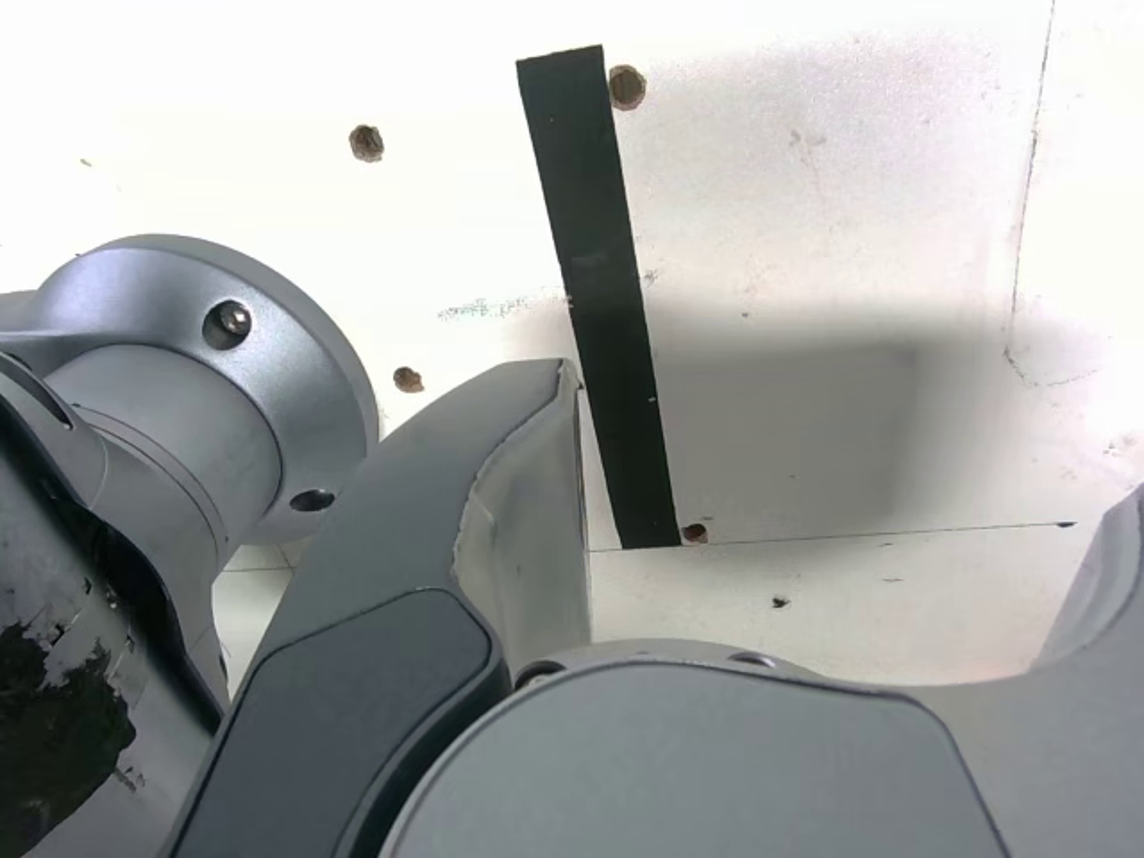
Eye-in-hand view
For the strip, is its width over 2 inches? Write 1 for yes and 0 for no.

0

